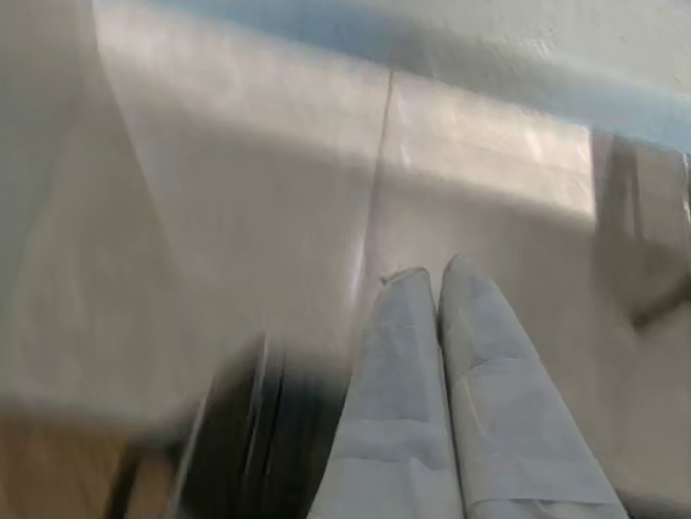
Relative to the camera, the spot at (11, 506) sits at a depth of one hundred two centimetres.
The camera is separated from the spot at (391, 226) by one hundred thirty-eight centimetres.
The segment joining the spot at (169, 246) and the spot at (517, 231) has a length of sixty-one centimetres.
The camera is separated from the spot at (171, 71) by one hundred forty centimetres.
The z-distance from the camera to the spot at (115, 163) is one hundred thirty-two centimetres.
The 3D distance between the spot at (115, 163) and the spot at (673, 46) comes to one hundred six centimetres.
